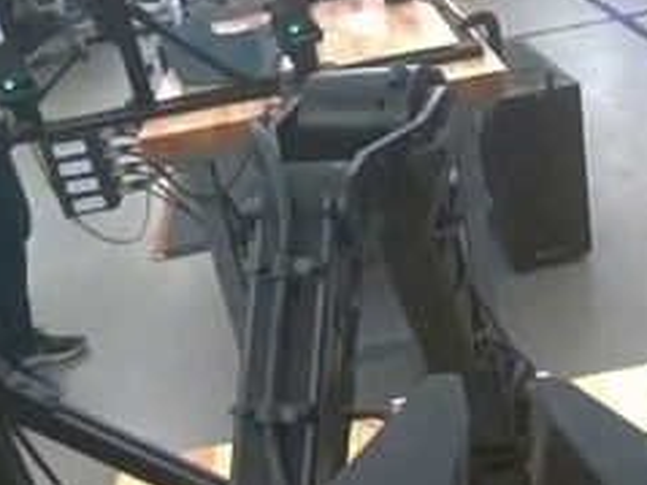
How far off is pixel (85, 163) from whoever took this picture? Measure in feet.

6.7 feet

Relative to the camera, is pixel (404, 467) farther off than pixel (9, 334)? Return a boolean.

false

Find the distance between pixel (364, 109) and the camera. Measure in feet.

1.4 feet

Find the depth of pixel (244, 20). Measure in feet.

7.0 feet

